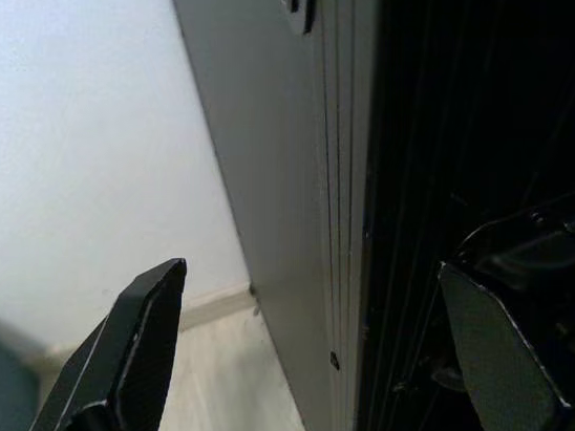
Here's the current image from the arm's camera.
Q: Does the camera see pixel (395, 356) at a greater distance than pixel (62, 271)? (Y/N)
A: N
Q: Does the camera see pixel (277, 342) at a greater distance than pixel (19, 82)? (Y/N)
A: Y
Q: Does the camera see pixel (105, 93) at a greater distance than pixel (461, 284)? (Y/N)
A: Y
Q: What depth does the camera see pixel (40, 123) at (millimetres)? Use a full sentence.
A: Pixel (40, 123) has a depth from the camera of 530 mm.
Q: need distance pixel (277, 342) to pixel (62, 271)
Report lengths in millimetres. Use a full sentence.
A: The straight-line distance between pixel (277, 342) and pixel (62, 271) is 383 mm.
